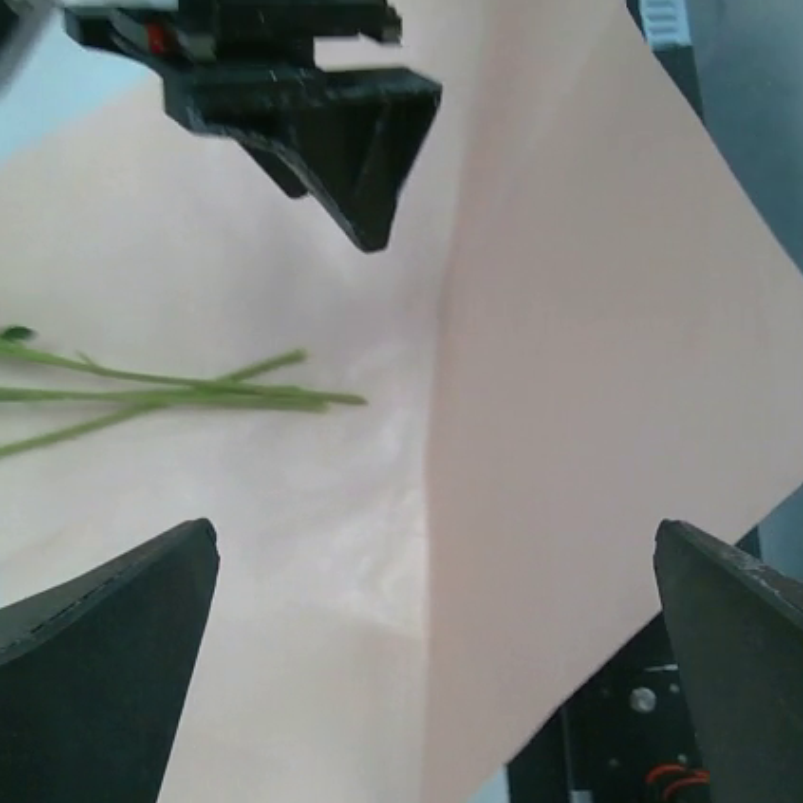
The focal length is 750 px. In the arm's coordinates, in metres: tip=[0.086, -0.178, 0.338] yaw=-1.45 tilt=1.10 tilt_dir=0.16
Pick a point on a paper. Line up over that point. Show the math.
Paper: at (450, 492)
Going straight down, the gripper lands at: (484, 586)
Offset right in the picture ~ -0.021 m
Offset up in the picture ~ 0.058 m
Picture right, in the arm's axes = (cos(yaw), sin(yaw)) = (cos(-1.45), sin(-1.45)) = (0.121, -0.993)
Picture up, in the arm's axes = (-sin(yaw), cos(yaw)) = (0.993, 0.121)
Move = offset right * picture right + offset up * picture up = -0.021 * (0.121, -0.993) + 0.058 * (0.993, 0.121) = (0.055, 0.028) m
Target = tip + move = (0.086, -0.178) + (0.055, 0.028) = (0.141, -0.150) m
Length of the move = sqrt(0.055**2 + 0.028**2) = 0.062 m
Lined up already (within 0.02 m)? 0.062 >= 0.02, so no
